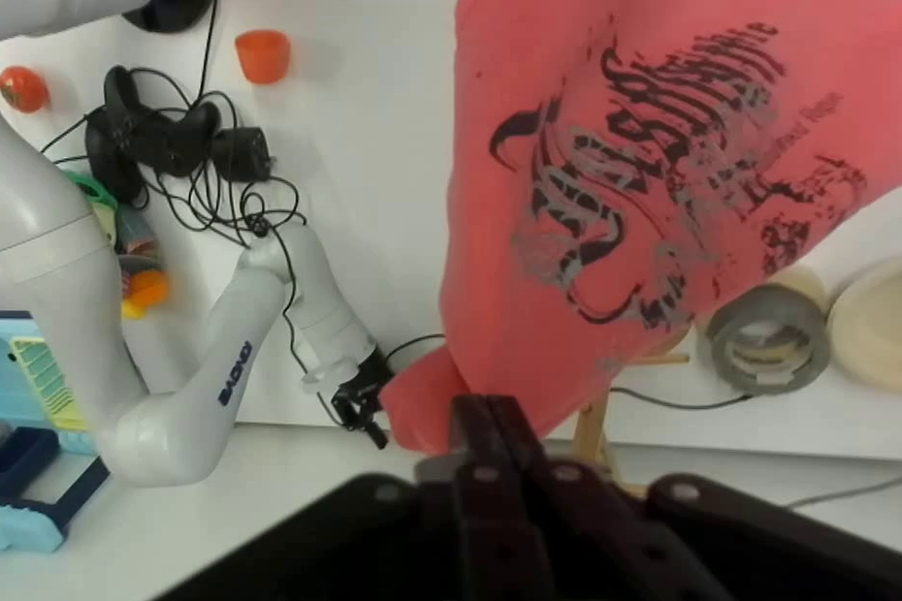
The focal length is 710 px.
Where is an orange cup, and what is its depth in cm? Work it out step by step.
Location: (263, 45)
Endpoints: (239, 57), (289, 57)
Span in the image = 289 − 239 = 50 px
Actual span ≈ 5.5 cm
Depth = focal length × actual span ÷ span in the image = 710 × 5.5 ÷ 50 = 78.1 cm
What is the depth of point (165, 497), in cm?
110.4
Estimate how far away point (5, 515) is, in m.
1.05
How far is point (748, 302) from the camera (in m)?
0.72
